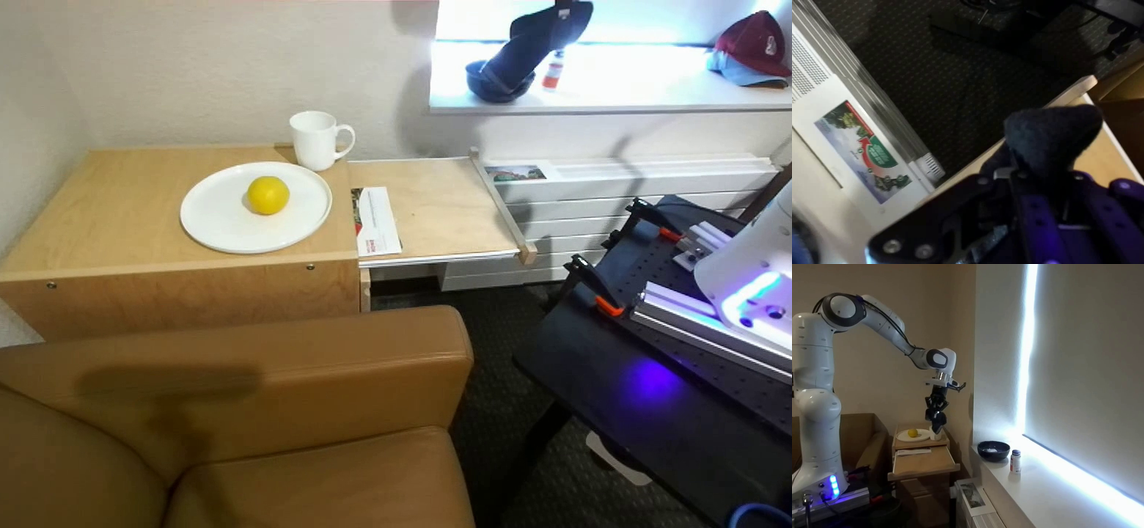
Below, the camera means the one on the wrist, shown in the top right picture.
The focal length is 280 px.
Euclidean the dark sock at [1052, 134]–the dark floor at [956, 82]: 1.109 m.
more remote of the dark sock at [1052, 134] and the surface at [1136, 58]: The surface at [1136, 58].
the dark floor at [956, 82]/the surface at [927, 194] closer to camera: The surface at [927, 194].
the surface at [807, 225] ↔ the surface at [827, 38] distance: 0.531 m.
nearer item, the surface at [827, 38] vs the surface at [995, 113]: The surface at [827, 38].
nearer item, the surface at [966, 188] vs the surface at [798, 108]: The surface at [966, 188].
